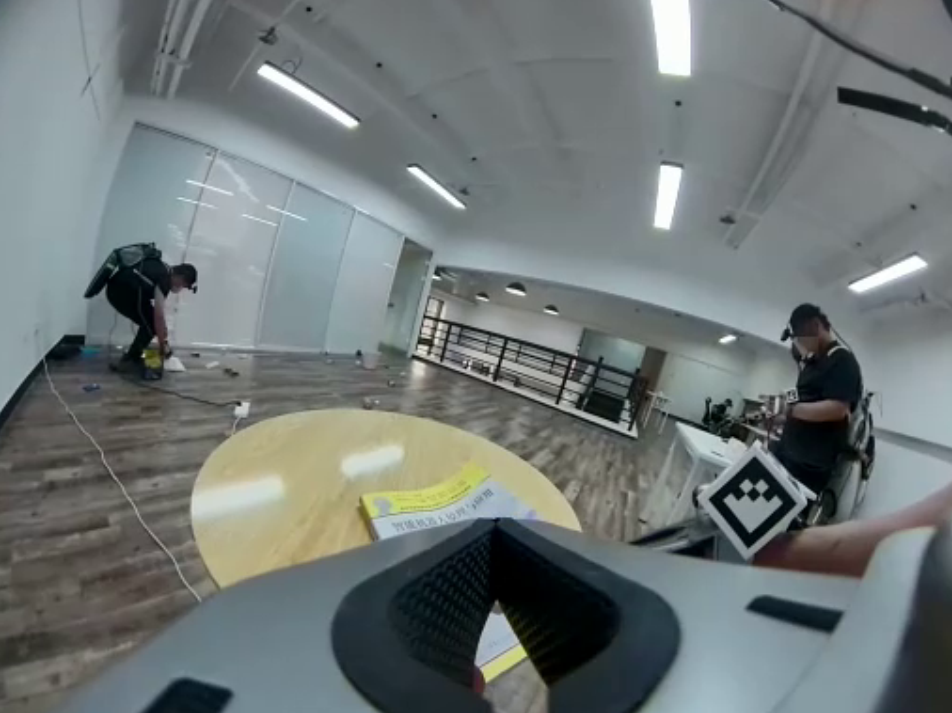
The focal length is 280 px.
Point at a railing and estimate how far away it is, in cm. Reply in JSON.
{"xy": [576, 382], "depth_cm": 504.6}
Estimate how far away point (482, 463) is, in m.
0.574
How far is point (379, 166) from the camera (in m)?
3.772
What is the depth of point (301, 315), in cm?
372.1
